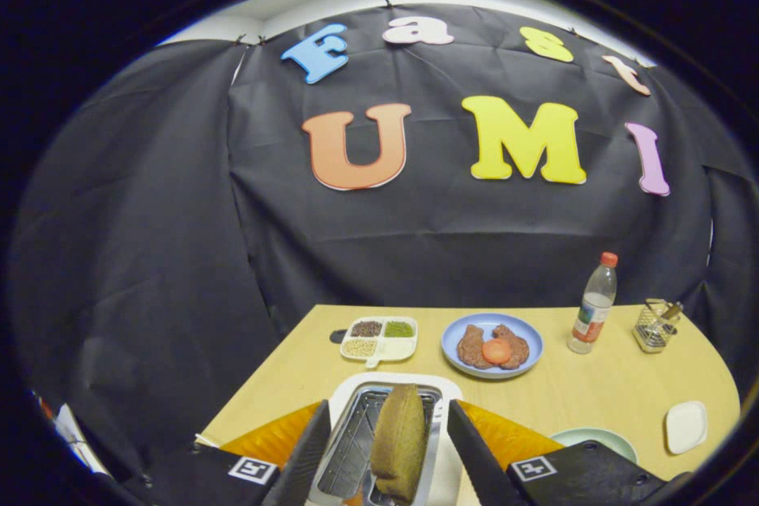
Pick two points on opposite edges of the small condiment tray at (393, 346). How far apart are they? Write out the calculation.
Actual size ≈ 16.1 cm
Edge pixels: (341, 342), (416, 342)
Size in pixels = 416 − 341 = 75 px
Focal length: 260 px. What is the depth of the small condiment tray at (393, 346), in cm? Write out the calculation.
Distance = focal length × actual size ÷ size in pixels = 260 × 16.1 ÷ 75 = 55.8 cm
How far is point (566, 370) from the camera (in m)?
0.394
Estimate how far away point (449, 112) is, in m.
0.549
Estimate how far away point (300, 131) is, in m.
0.623
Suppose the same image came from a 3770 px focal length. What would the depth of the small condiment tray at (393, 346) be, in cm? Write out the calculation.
Distance = focal length × actual size ÷ size in pixels = 3770 × 16.1 ÷ 75 = 809.3 cm
